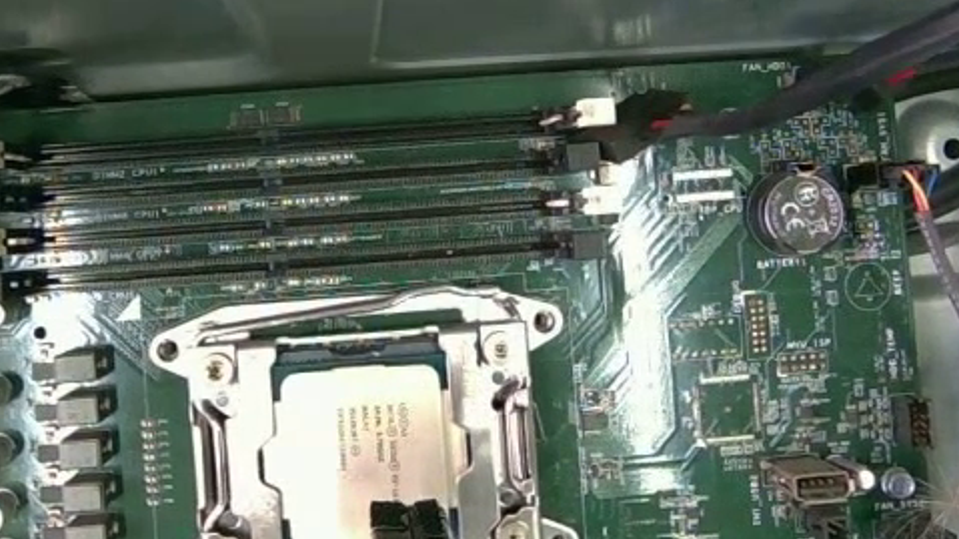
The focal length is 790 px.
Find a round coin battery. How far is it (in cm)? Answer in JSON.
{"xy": [793, 213], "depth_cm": 19.6}
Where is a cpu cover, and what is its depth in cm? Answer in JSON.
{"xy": [353, 335], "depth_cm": 19.1}
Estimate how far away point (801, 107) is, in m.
0.141
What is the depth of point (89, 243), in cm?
19.6
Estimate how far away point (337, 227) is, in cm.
19.8
